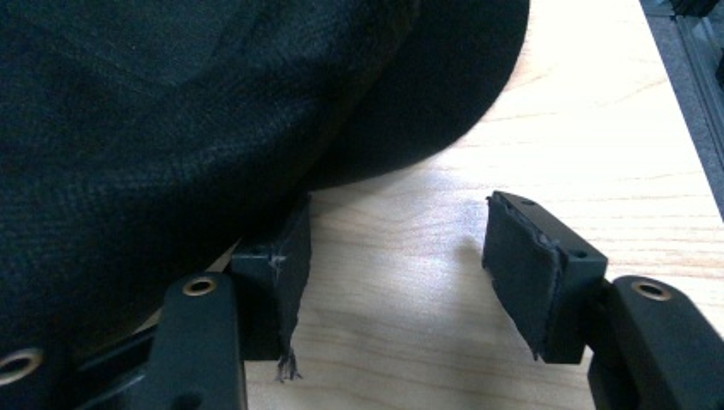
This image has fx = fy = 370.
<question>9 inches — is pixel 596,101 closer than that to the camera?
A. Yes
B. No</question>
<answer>A</answer>
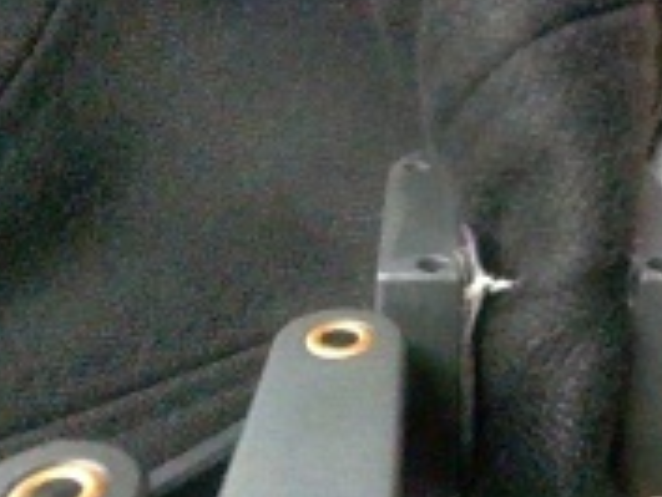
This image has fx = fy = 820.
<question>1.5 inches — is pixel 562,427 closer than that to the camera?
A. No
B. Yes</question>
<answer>A</answer>
